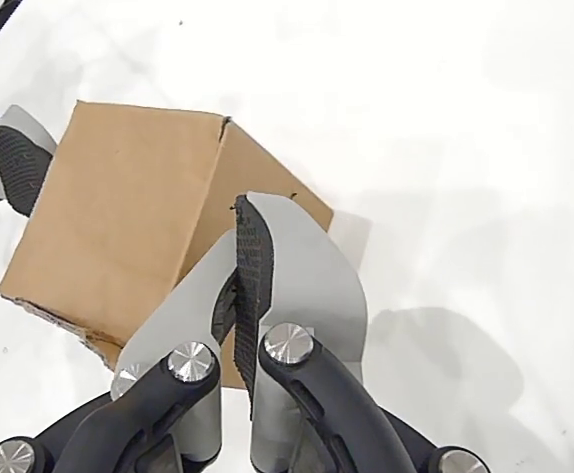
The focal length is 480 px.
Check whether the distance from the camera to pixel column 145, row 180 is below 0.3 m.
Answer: yes
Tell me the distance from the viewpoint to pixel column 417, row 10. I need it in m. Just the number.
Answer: 0.211
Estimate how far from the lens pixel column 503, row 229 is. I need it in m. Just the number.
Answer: 0.168
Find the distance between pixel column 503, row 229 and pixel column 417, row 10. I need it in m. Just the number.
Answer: 0.109
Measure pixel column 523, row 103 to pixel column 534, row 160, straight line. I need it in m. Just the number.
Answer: 0.024
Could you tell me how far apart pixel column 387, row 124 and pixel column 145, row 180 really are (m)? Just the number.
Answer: 0.107
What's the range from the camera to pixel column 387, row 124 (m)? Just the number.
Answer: 0.204
